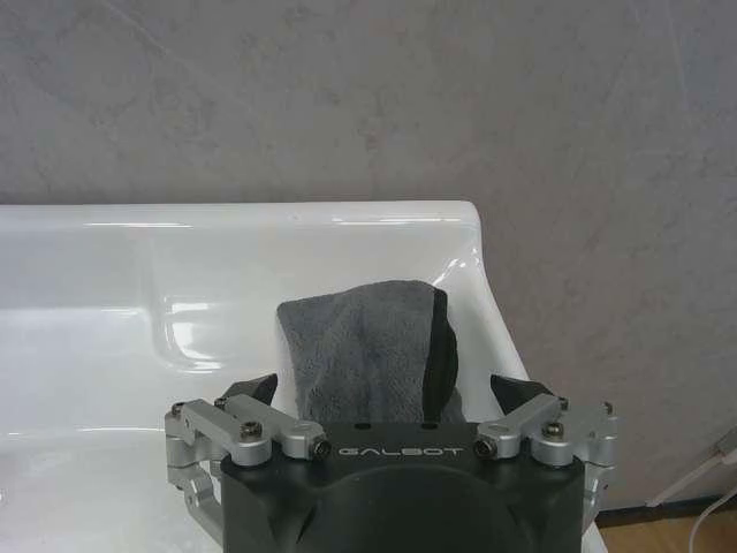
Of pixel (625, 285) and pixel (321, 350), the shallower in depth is pixel (321, 350).
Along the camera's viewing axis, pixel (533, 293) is 411 mm out.
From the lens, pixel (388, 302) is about 251 mm away.
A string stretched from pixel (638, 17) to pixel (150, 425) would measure 367 mm.
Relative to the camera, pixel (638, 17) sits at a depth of 256 mm.
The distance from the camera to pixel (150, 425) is 255 mm.
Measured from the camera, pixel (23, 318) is 293 mm away.
